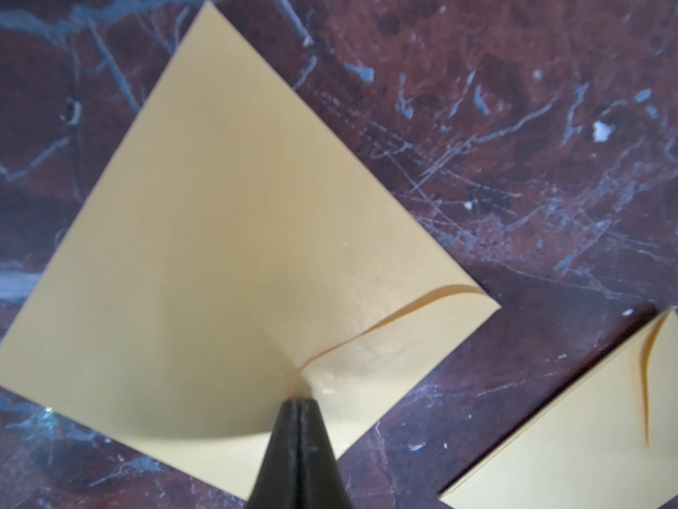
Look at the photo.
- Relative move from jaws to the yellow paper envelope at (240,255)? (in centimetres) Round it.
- 2cm to the left, then 5cm up, then 1cm forward
